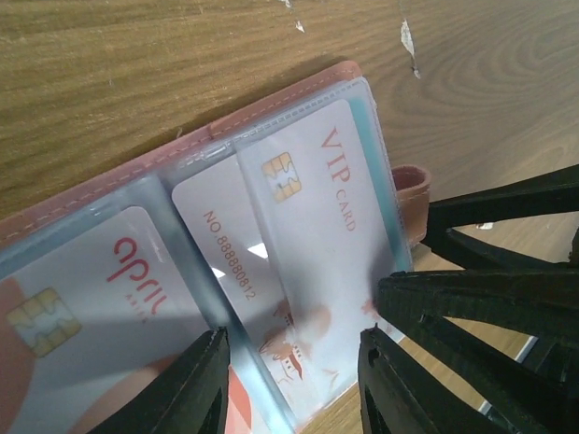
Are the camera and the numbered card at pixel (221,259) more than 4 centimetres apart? yes
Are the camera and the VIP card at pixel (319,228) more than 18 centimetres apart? no
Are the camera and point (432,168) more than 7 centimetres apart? yes
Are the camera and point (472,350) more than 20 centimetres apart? no
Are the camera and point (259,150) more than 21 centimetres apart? no
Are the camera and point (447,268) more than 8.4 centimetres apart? yes
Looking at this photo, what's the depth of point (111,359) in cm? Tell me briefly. Somewhere near 7.6 centimetres.
